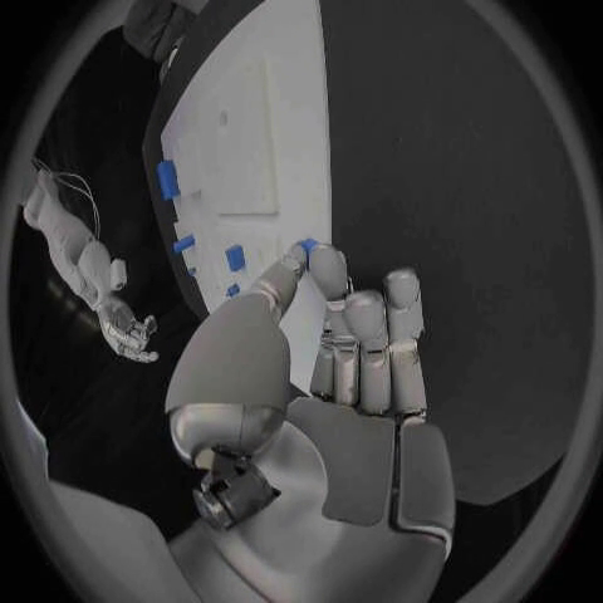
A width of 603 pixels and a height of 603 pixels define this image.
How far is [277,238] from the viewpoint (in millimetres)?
153

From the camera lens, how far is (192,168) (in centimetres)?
18.0

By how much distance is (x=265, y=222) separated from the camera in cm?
15.7

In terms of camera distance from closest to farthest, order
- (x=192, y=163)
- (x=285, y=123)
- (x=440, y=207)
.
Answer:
1. (x=440, y=207)
2. (x=285, y=123)
3. (x=192, y=163)

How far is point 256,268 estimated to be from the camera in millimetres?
189

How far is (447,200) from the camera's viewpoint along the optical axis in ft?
0.236

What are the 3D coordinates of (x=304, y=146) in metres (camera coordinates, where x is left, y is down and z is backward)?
(-0.001, -0.088, -0.103)

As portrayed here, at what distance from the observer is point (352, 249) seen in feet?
0.404

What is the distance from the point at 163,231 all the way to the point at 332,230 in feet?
2.215

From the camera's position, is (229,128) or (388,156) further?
(229,128)

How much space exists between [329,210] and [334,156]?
0.104ft

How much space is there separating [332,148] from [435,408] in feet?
0.716

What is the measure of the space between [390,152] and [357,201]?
34 mm

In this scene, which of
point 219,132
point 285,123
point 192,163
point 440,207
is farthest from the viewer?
point 192,163

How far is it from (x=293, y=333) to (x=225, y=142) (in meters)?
0.189

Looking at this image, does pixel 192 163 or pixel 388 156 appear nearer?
pixel 388 156

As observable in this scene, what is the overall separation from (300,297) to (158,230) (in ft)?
2.928

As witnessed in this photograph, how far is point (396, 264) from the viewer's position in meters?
0.108

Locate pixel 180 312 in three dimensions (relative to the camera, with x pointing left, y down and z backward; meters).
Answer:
(0.810, 0.062, -0.942)

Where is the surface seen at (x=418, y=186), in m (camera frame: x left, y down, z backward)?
(-0.069, -0.054, -0.079)

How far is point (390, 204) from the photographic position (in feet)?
0.308

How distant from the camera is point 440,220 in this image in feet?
0.261

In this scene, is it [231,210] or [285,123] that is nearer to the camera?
[285,123]
